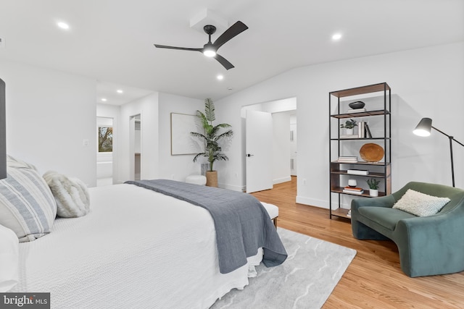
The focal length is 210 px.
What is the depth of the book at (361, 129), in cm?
316.8
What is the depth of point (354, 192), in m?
3.211
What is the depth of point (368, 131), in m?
3.158
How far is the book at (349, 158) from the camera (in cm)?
331.0
